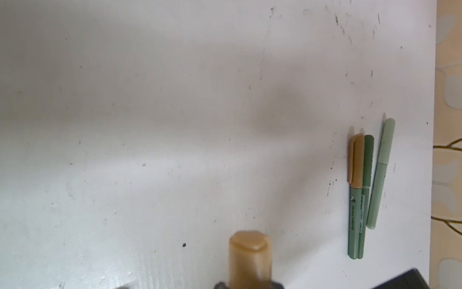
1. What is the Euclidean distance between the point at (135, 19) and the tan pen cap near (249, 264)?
Around 144 millimeters, point to point.
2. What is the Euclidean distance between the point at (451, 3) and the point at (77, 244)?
Around 686 millimeters, point to point.
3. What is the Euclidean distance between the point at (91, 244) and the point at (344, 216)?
Around 262 millimeters, point to point.
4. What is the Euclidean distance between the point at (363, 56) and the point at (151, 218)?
Around 290 millimeters, point to point.
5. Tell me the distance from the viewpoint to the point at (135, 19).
Roughly 164 millimeters.
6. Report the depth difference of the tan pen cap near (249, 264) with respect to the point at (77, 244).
Estimated -73 millimeters.
